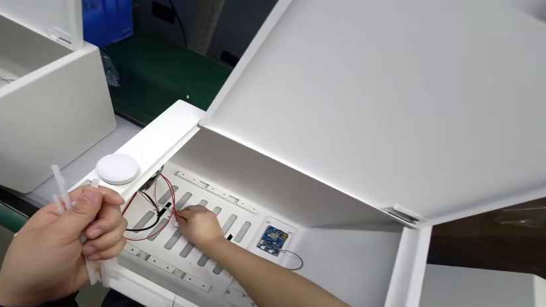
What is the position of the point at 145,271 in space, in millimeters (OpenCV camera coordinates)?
(-222, 296, 303)

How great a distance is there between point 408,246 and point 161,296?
13.12 inches

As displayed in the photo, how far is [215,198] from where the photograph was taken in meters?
0.487

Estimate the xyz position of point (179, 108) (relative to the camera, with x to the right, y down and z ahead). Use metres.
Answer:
(-0.127, -0.089, 0.292)

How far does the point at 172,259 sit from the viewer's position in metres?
0.357

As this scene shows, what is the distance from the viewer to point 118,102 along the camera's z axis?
0.506 m

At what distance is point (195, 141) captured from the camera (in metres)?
0.507

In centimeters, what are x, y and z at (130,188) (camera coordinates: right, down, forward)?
(-15.1, 4.6, 19.6)

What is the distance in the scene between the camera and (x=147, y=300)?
140 mm

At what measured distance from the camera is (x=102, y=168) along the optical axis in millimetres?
177

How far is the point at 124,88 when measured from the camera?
0.547m

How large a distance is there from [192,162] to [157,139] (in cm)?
25.2

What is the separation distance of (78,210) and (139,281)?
12.4 centimetres

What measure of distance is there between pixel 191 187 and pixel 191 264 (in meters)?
0.230

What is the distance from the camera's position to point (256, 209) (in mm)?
524

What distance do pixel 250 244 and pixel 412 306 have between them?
0.268 m

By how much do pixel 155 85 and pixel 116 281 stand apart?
66.7 centimetres

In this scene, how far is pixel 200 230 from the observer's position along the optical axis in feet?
1.141
